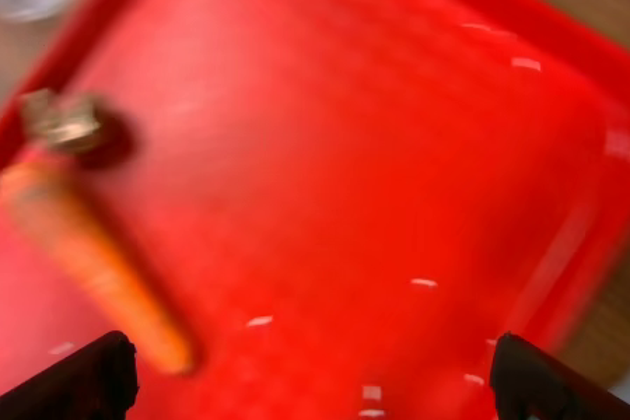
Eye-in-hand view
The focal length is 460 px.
Centering the tool tip on the tray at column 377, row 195 calls for a sideways translation of 3 cm to the right.
Moving straight along its axis, the tool tip reaches the level of the tray after 15 cm.
